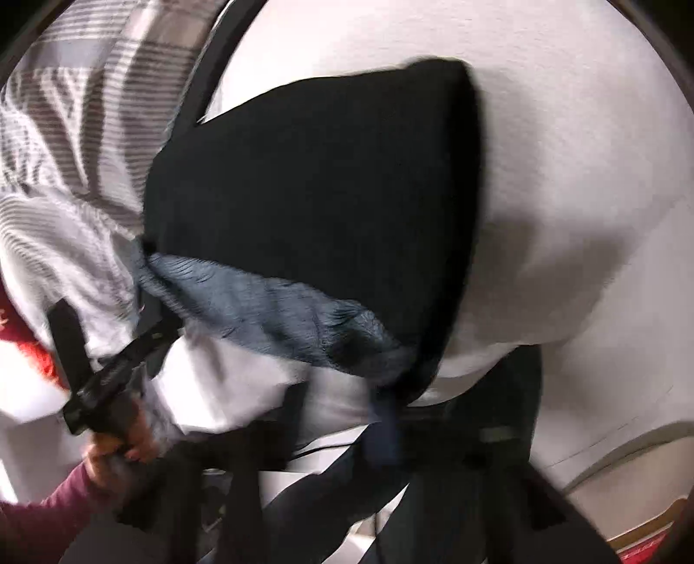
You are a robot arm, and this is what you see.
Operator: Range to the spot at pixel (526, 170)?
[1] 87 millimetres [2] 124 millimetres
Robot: 1
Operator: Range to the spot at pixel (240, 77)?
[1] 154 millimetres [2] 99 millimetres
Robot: 1
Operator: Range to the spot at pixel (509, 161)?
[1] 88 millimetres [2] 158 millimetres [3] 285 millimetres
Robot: 1
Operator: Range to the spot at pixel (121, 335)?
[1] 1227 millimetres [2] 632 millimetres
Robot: 2
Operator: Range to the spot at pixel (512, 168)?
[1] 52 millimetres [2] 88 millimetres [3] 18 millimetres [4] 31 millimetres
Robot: 2
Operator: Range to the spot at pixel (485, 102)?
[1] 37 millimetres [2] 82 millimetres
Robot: 2
